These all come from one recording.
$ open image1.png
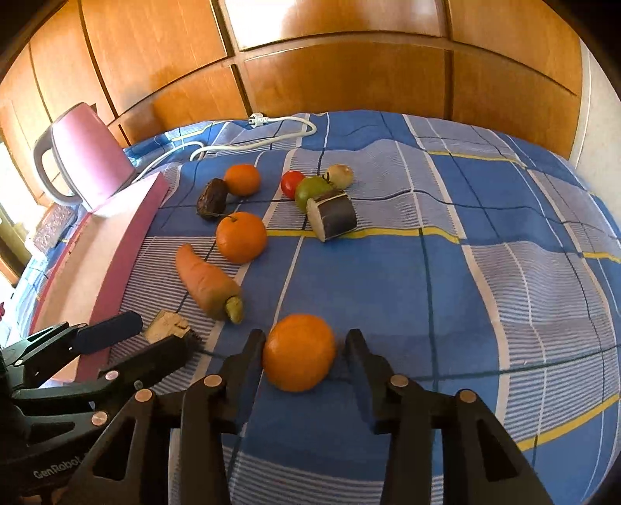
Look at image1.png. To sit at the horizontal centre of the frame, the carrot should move right.
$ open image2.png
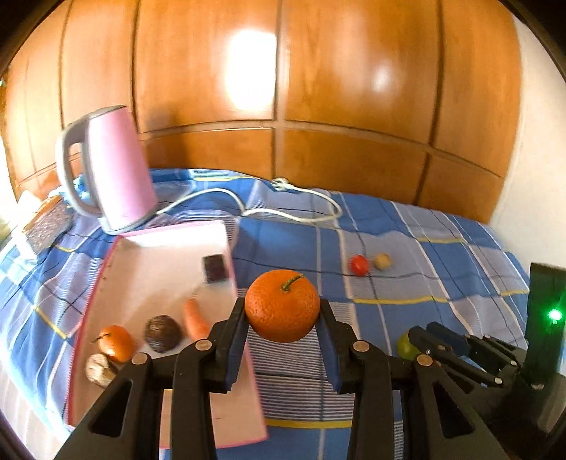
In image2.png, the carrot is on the left.
